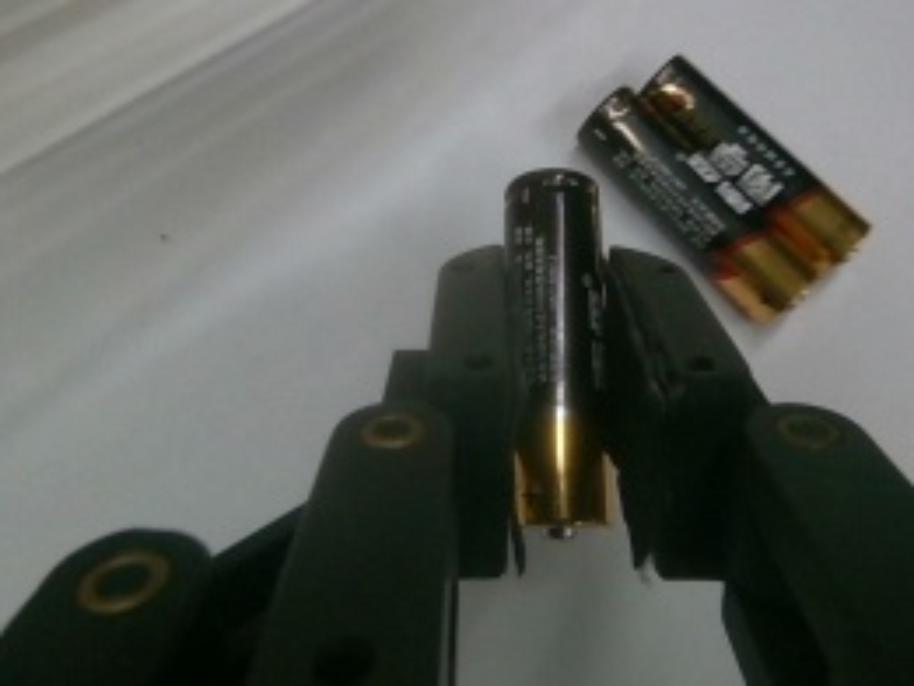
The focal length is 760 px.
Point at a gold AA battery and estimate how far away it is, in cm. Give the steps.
Pixel: (551, 225)
Edge pixels: (550, 169), (566, 536)
Span in pixels = sqrt((566 - 550)**2 + (536 - 169)**2) = 367 px
Physical span ~ 4.6 cm
Depth = focal length * physical span / span in pixels = 760 * 4.6 / 367 = 9.5 cm
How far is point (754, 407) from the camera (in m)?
0.07
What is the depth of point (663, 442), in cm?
7.4
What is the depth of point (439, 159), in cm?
13.9
